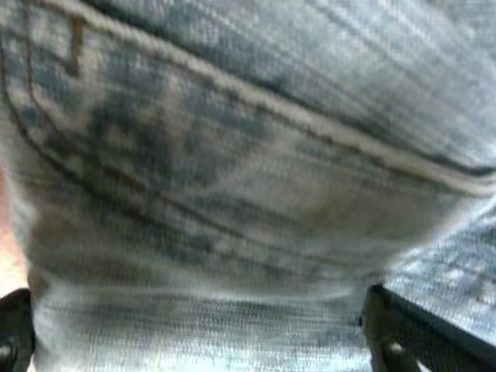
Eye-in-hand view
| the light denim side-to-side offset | right by 0.7 inches |
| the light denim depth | 3.5 inches |
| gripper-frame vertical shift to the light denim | up by 1.6 inches |
